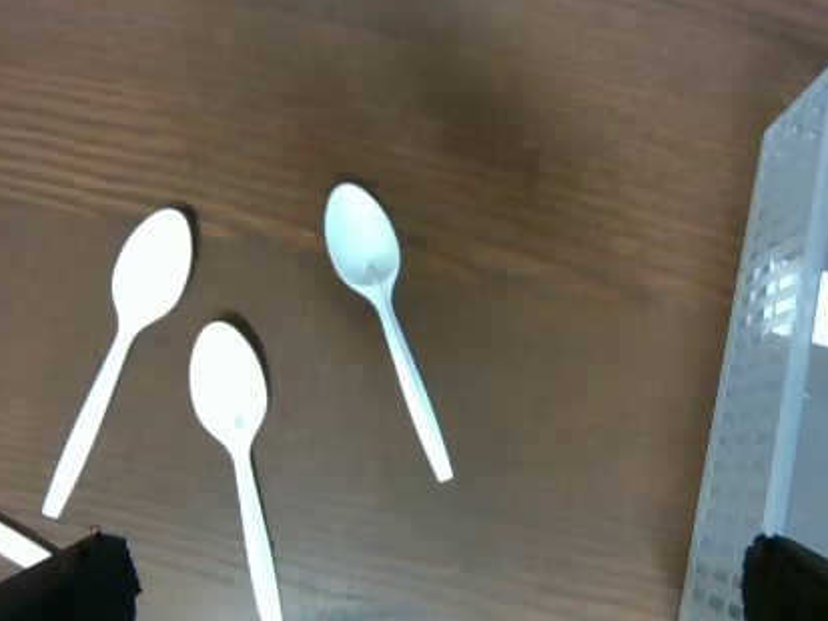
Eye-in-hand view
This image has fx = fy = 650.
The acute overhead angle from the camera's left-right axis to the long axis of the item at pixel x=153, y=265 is 66°.
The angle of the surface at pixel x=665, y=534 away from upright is 90°.
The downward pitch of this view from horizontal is 78°.
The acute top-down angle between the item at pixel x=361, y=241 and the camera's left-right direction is 64°.
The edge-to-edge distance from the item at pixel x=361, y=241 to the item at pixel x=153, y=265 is 7 cm.
